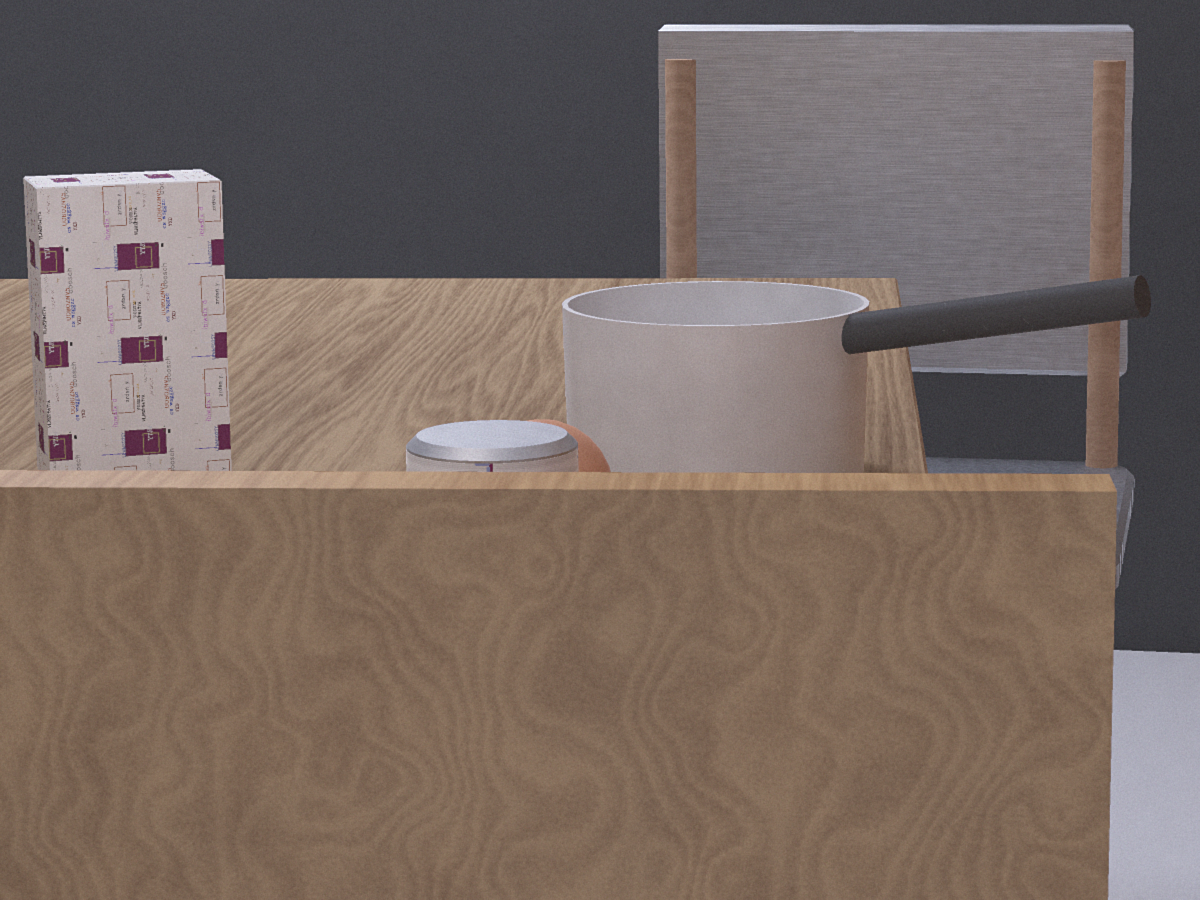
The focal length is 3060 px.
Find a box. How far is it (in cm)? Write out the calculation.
Location: (128, 321)
Opposite edges: (31, 326), (225, 319)
Apparent size = sqrt((225 - 31)**2 + (326 - 319)**2) = 194 px
True size ~ 10.4 cm
Distance = focal length * true size / apparent size = 3060 * 10.4 / 194 = 164.0 cm
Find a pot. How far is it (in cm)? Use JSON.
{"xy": [770, 369], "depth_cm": 161.8}
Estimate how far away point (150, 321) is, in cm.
164.4
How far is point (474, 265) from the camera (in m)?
3.96
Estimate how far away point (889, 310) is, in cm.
163.3
